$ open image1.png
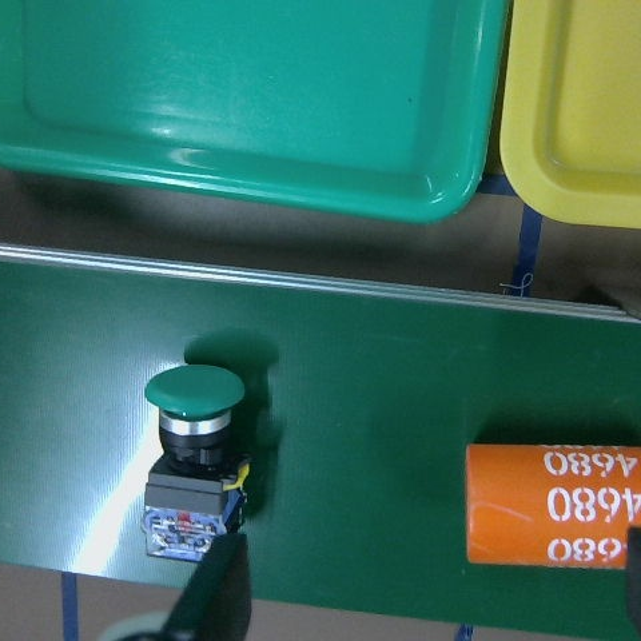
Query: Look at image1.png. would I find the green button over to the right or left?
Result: left
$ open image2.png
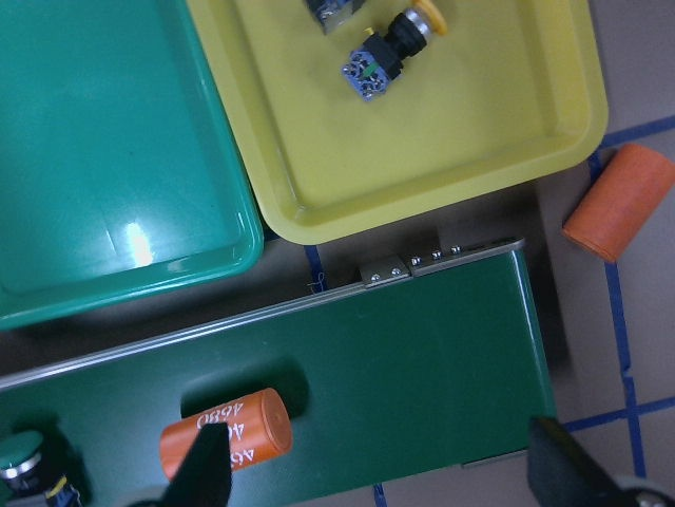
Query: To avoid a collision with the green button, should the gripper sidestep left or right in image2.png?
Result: right
